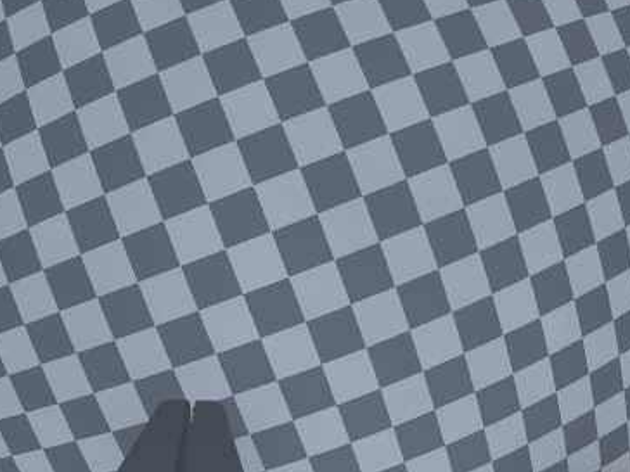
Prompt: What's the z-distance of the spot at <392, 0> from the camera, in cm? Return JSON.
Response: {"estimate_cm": 17.0}

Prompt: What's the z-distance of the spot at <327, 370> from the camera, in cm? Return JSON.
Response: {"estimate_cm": 17.5}

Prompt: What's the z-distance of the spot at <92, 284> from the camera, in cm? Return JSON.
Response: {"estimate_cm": 16.7}

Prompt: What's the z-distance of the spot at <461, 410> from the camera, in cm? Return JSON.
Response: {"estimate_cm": 18.0}

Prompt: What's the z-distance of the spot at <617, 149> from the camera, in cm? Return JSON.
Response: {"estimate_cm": 18.0}

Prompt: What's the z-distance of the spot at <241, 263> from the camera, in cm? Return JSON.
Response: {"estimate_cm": 17.1}

